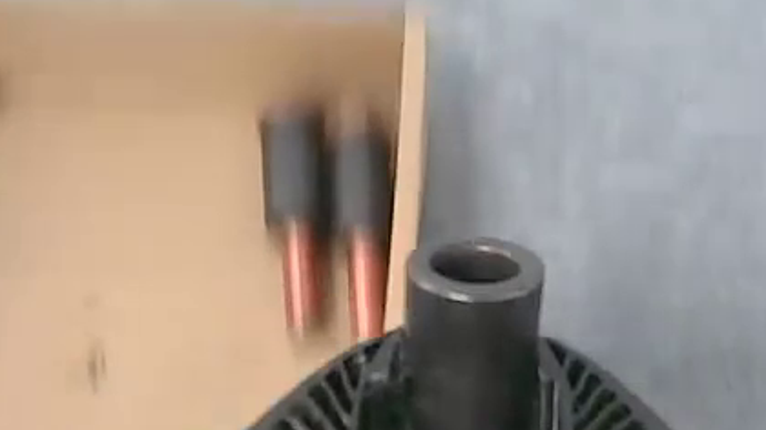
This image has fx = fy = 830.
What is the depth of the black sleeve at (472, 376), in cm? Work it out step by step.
Real span ≈ 1.9 cm
Endpoints: (409, 376), (538, 376)
Span in the image = 538 - 409 = 129 px
Depth = focal length · real span / span in the image = 830 · 1.9 / 129 = 12.2 cm
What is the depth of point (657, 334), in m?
0.276
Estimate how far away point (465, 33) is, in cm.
34.2
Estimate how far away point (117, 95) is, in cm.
30.2
